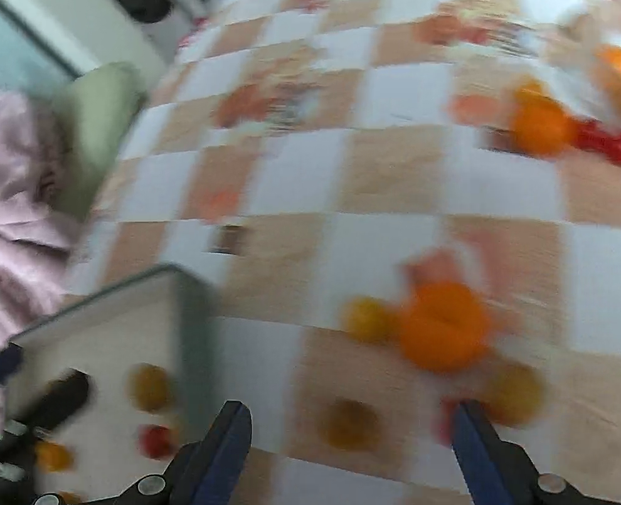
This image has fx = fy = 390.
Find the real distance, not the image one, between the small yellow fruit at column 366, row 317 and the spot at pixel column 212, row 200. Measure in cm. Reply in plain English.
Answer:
That's roughly 14.5cm.
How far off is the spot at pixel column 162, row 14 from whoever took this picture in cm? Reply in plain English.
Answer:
Looks like 157.0cm.
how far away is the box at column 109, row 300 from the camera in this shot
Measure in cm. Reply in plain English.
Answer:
21.9cm.
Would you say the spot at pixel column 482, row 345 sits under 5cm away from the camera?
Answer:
No
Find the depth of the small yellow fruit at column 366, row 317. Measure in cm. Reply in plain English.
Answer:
17.4cm or so.
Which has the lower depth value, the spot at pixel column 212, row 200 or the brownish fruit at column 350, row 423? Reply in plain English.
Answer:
It looks like the brownish fruit at column 350, row 423 is nearer.
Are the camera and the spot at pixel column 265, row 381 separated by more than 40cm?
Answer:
No
